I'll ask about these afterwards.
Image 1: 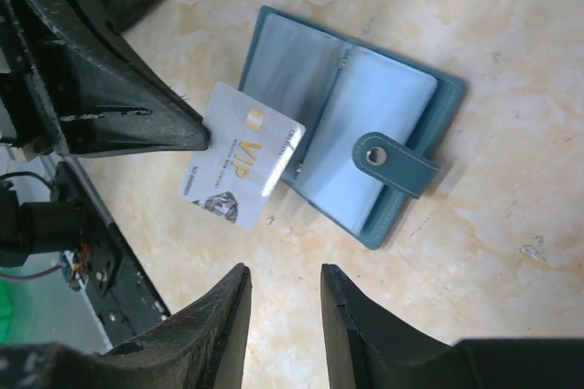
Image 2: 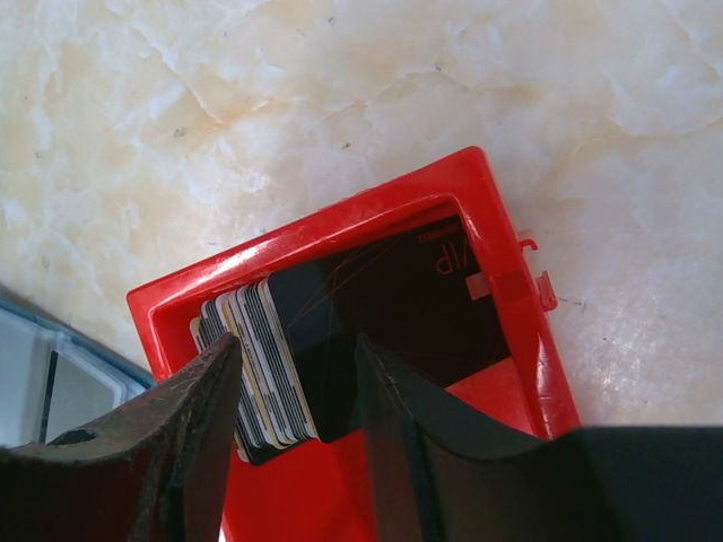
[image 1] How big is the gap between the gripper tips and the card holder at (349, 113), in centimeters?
It's 12.4cm.
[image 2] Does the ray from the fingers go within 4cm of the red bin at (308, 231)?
Yes.
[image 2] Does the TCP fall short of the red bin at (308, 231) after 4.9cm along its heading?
No.
